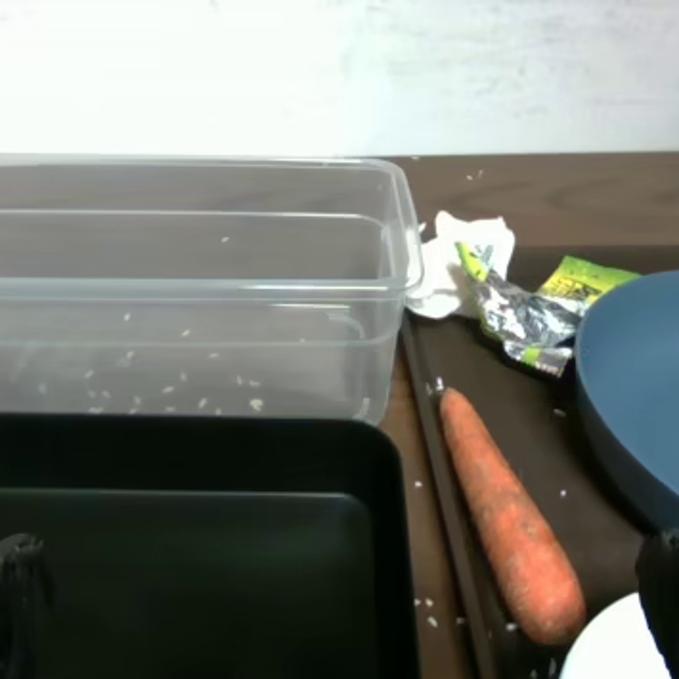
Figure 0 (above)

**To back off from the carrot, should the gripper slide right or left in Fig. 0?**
left

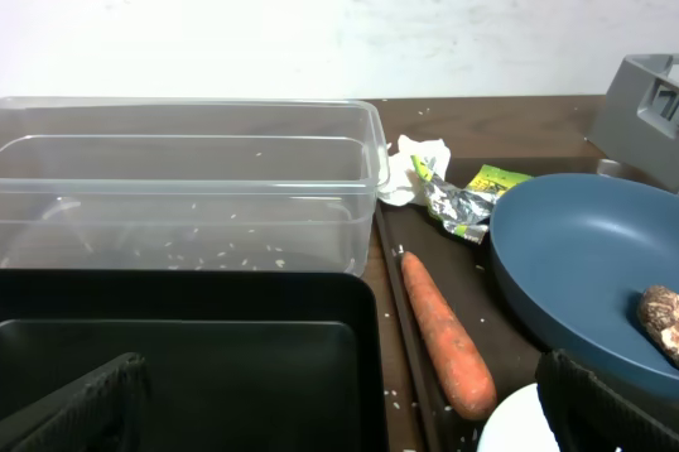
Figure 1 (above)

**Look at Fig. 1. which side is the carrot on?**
right

